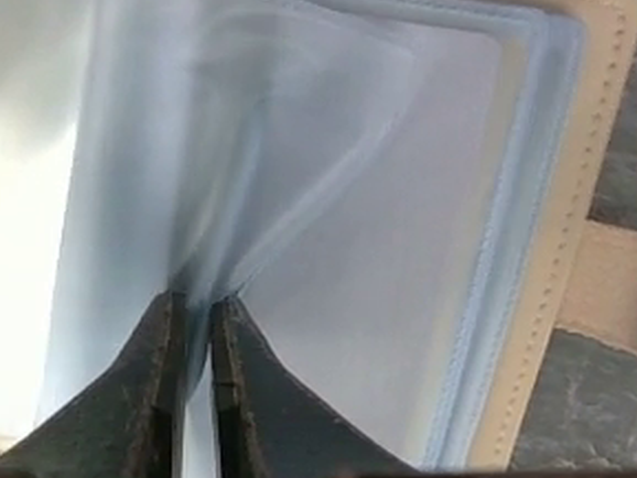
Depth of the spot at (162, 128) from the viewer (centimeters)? 14.3
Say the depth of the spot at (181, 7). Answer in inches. 5.4
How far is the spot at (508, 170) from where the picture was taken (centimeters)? 15.4
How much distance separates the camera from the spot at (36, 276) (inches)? 5.9
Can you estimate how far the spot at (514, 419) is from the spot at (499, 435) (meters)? 0.004
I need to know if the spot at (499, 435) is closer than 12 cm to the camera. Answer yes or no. no
